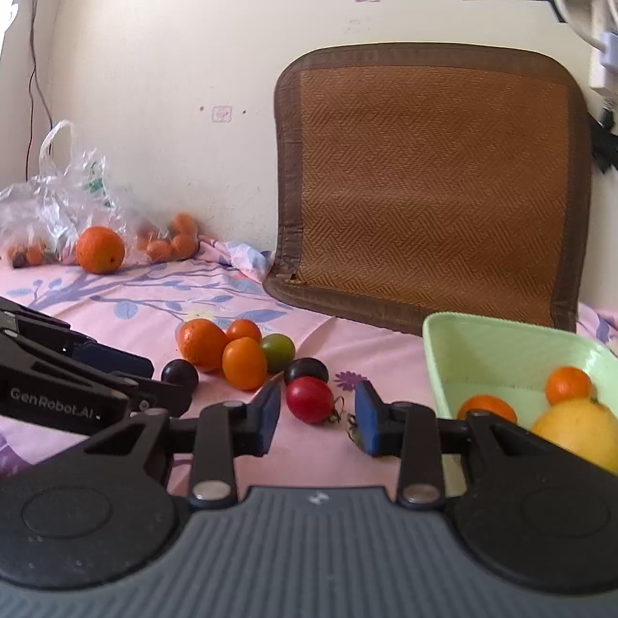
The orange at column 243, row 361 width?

30 mm

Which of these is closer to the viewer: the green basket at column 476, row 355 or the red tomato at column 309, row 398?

The red tomato.

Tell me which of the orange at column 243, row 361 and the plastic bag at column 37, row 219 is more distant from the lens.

The plastic bag.

